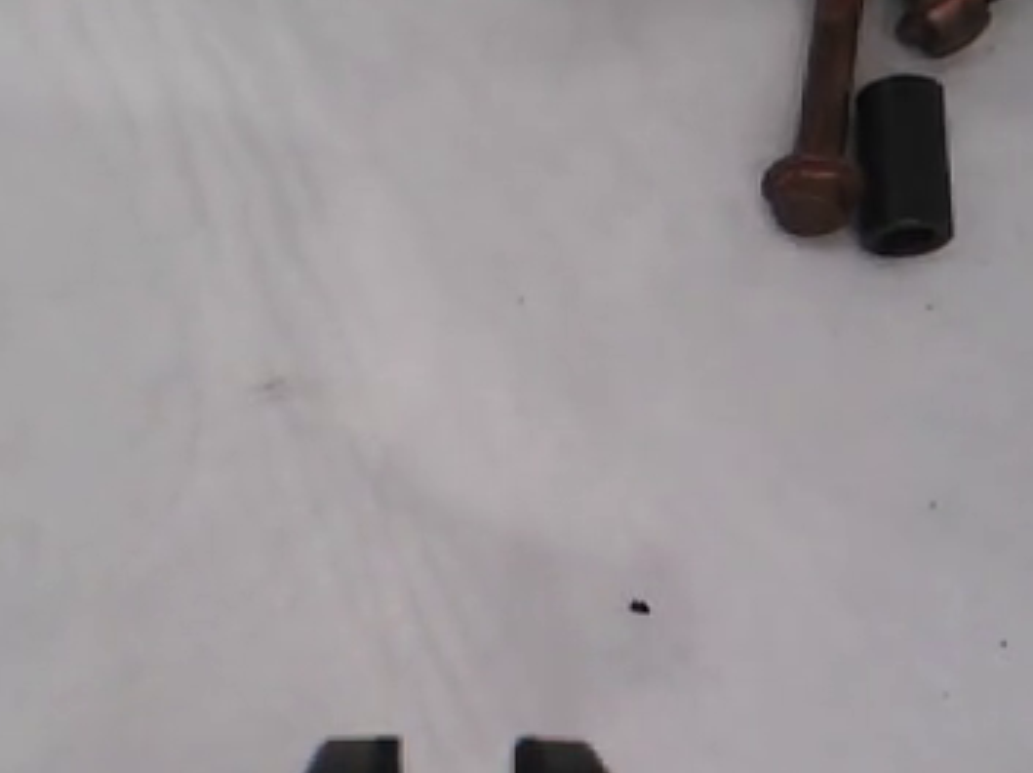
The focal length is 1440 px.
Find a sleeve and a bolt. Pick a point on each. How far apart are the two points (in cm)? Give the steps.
Sleeve: at (905, 130), depth ≈ 30.7 cm
Bolt: at (823, 86), depth ≈ 31.6 cm
Offset across the image ≈ 1.9 cm
Depth offset = 31.6 − 30.7 = 0.9 cm
Distance = √(offset across the image² + depth offset²) = √(1.9² + 0.9²) = 2.1 cm
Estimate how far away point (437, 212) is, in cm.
30.1
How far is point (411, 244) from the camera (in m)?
0.296
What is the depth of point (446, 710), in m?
0.260
